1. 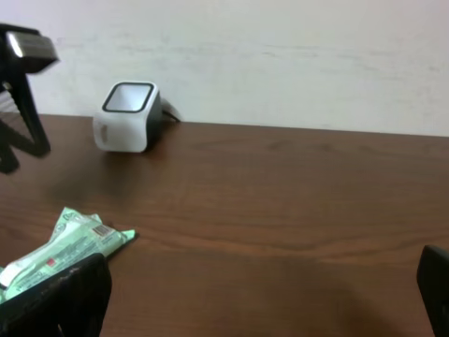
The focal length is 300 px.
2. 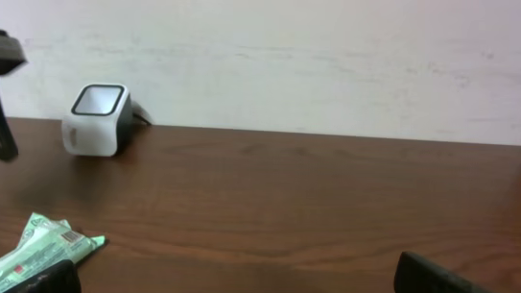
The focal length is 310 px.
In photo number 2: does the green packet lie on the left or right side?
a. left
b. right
a
